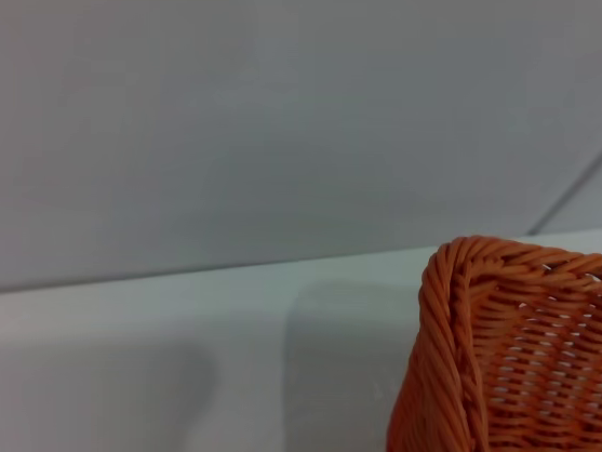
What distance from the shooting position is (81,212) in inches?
11.23

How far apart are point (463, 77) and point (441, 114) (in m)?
0.021

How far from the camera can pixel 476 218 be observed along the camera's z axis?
39.0cm

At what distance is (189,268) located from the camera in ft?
1.128

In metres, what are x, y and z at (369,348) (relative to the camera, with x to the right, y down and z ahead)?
(0.035, 0.063, 0.339)

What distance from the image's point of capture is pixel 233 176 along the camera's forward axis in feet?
0.956

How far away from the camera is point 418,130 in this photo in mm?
304

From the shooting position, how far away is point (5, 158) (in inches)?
9.78

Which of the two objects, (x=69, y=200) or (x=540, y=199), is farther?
(x=540, y=199)

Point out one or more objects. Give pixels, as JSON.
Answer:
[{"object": "basket", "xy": [513, 368]}]

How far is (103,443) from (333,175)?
15.8 centimetres

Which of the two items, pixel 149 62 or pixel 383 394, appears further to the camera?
pixel 383 394

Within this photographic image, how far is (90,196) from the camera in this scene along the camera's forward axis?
27.7cm

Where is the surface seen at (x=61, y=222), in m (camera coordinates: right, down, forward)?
(-0.105, -0.002, 0.288)

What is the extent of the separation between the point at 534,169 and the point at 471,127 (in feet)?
0.227

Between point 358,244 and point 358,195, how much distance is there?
0.049 meters

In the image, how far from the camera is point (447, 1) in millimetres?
245
